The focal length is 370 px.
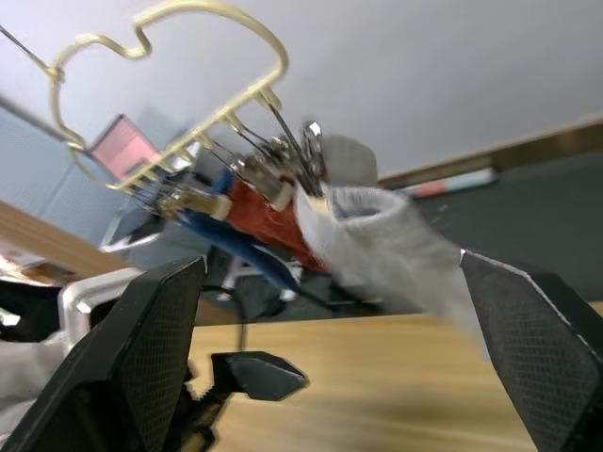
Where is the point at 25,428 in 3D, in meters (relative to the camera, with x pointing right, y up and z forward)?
(-0.041, -0.031, 0.054)

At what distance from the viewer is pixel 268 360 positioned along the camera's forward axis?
20.0 centimetres

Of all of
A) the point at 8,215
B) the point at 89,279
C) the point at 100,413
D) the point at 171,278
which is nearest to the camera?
the point at 100,413

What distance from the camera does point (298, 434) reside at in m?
0.374

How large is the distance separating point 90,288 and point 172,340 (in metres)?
0.149

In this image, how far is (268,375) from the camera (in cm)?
19.8

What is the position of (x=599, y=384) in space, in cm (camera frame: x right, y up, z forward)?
(4.7, -2.6, 5.7)

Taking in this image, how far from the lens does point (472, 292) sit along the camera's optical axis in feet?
0.324

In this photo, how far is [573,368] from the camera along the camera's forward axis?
0.062 m

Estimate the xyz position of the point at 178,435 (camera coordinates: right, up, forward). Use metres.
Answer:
(-0.068, -0.118, 0.201)

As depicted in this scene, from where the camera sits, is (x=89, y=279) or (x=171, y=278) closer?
(x=171, y=278)

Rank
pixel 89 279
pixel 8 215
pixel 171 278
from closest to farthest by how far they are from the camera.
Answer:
1. pixel 171 278
2. pixel 89 279
3. pixel 8 215

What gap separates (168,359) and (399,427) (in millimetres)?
305

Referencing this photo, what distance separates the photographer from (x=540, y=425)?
0.071m

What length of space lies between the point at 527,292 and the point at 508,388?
26 mm

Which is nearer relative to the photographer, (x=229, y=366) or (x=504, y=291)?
(x=504, y=291)

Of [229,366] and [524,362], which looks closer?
[524,362]

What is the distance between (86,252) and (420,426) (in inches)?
20.95

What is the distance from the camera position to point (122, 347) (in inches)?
2.39

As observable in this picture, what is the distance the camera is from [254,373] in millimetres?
203

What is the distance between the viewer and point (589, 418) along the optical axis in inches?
2.38

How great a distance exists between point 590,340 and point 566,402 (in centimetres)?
1.3

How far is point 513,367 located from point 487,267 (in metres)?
0.023
